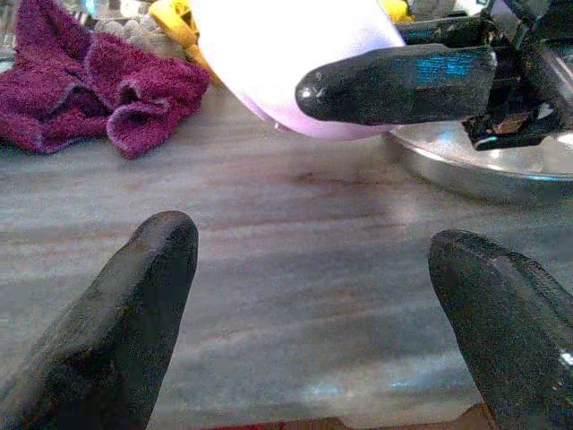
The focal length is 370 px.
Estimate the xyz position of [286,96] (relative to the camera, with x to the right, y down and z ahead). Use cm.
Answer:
(-0.1, -4.6, 14.1)

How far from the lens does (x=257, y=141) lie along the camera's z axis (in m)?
0.233

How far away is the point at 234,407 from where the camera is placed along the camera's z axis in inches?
4.13

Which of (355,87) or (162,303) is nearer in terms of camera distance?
(162,303)

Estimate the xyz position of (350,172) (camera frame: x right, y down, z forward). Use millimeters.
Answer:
(36, -24, 210)

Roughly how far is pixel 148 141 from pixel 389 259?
148mm

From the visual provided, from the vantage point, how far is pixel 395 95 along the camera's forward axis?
0.382ft

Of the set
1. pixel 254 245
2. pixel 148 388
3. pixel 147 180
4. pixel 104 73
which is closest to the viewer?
pixel 148 388

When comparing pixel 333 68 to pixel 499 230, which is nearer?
pixel 333 68

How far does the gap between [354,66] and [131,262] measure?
3.64 inches

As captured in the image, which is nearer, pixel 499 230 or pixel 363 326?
pixel 363 326

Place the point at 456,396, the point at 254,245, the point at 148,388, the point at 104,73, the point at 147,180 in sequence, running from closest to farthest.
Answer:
the point at 148,388, the point at 456,396, the point at 254,245, the point at 147,180, the point at 104,73

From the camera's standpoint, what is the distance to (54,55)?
0.729ft

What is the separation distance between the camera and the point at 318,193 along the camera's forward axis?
19.1cm

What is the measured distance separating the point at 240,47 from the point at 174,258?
0.311 feet

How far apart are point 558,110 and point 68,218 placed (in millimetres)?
189

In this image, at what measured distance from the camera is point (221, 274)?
0.463 ft

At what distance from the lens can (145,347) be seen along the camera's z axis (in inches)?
2.65

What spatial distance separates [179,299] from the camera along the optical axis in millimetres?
87

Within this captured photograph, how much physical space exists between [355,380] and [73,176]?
0.169 m

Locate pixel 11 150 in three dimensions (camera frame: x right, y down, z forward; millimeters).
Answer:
(-155, -35, 200)

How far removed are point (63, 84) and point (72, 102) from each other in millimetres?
10

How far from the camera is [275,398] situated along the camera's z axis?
10.7 cm
